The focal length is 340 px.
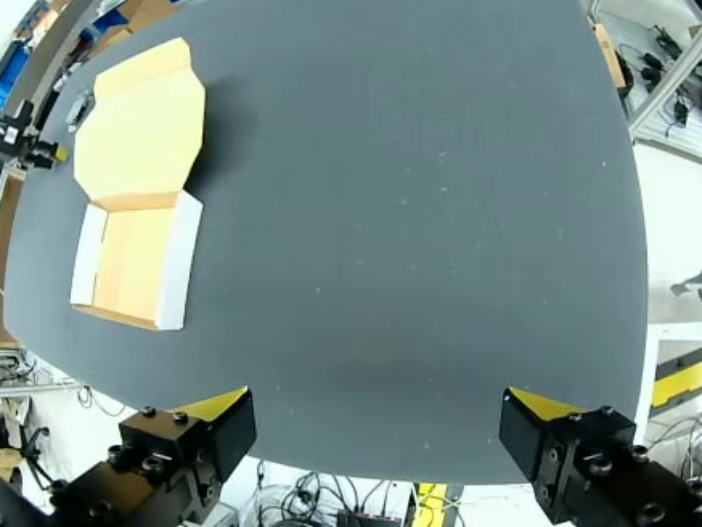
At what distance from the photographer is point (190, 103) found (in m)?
0.30

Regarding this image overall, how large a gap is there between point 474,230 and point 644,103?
108.3 centimetres

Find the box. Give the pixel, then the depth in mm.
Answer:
[135,204], 373 mm

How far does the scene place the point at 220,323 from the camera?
32.4cm

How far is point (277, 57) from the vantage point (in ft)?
1.25

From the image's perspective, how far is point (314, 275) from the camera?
1.020 feet

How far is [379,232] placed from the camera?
304 millimetres

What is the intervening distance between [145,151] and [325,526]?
1105 millimetres

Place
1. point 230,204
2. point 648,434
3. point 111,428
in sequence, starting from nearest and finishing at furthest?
point 230,204 → point 648,434 → point 111,428

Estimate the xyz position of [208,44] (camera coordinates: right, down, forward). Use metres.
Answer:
(-0.238, -0.353, 0.427)

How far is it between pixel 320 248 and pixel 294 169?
3.57 inches

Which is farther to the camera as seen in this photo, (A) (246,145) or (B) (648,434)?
(B) (648,434)

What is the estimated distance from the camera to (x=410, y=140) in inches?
12.40

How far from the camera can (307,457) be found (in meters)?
0.28

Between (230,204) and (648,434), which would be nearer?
(230,204)

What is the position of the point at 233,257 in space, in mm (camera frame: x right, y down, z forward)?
(-121, -7, 334)

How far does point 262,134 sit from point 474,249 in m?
0.26

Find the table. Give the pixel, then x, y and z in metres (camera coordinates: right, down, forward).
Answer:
(410, 182), at (0.055, -0.076, 0.307)

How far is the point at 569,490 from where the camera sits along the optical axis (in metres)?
0.06
